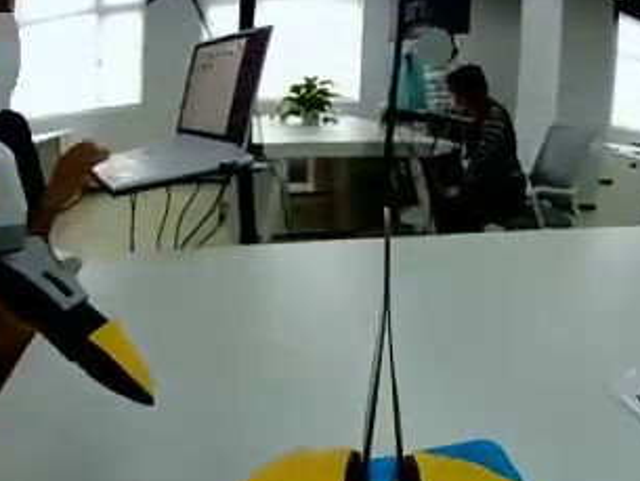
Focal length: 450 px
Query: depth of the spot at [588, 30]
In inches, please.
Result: ~130.7 in
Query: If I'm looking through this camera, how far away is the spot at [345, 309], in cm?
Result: ~50.3 cm
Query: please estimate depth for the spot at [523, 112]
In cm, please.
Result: ~400.0 cm
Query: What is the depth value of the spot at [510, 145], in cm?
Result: ~191.6 cm
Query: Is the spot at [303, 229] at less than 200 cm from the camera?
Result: no
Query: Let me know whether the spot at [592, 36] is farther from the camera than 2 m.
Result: yes
